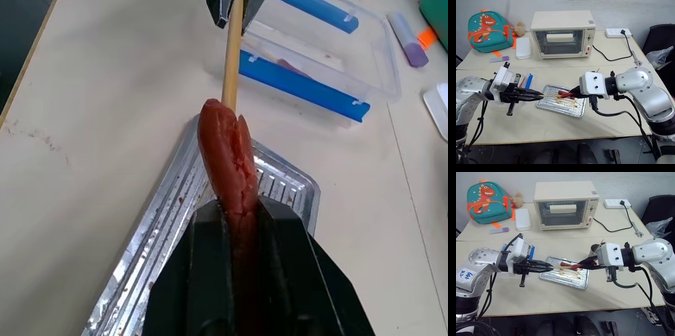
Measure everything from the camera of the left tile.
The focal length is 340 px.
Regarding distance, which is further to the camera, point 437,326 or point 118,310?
point 437,326

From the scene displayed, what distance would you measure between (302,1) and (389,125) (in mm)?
189

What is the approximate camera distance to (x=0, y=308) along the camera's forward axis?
0.618 feet

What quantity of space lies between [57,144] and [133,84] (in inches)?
3.50

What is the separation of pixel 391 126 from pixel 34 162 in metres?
0.403

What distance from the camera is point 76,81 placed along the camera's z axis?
0.917ft

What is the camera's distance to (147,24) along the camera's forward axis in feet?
1.132

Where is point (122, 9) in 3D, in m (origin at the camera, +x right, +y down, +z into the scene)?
(-0.100, -0.155, 0.339)

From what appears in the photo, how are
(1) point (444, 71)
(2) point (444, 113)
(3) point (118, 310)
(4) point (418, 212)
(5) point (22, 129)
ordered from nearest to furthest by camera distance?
1. (3) point (118, 310)
2. (5) point (22, 129)
3. (4) point (418, 212)
4. (2) point (444, 113)
5. (1) point (444, 71)

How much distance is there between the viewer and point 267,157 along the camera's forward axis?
0.311m

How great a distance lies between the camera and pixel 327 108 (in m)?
0.380

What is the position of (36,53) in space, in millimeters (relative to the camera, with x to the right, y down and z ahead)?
(-151, -92, 276)

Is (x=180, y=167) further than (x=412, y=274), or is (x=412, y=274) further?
(x=412, y=274)

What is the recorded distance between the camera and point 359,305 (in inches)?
2.42

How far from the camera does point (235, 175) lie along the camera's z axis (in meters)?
0.090

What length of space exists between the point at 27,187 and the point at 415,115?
47.1 centimetres

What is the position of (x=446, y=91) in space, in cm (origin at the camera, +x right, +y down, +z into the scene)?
(30.9, -10.7, 47.5)

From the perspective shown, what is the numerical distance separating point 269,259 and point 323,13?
442 millimetres

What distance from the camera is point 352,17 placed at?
17.38 inches

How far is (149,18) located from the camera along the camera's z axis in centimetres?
35.0

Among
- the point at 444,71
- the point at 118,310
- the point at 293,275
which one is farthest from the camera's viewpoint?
the point at 444,71

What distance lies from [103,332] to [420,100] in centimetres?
50.0

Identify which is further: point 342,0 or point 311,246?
point 342,0
